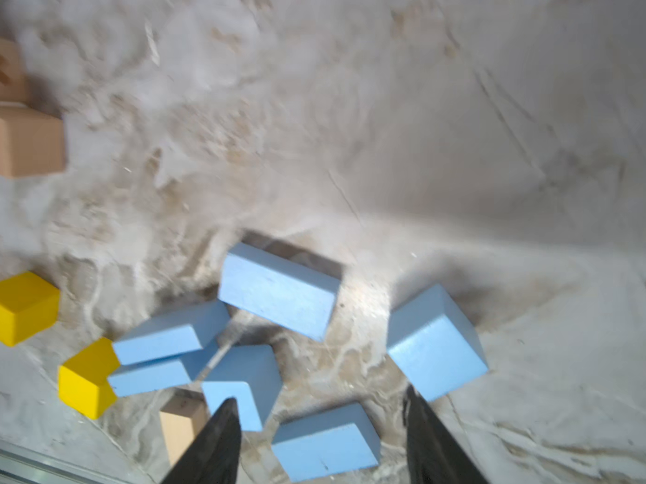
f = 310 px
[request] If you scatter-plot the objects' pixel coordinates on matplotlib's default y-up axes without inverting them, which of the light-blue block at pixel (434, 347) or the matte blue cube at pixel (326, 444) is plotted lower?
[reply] The light-blue block
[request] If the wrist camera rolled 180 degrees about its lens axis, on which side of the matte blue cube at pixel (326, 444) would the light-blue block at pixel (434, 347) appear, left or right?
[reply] Left
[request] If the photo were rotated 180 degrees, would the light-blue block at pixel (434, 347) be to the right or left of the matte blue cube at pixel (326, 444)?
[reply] Left
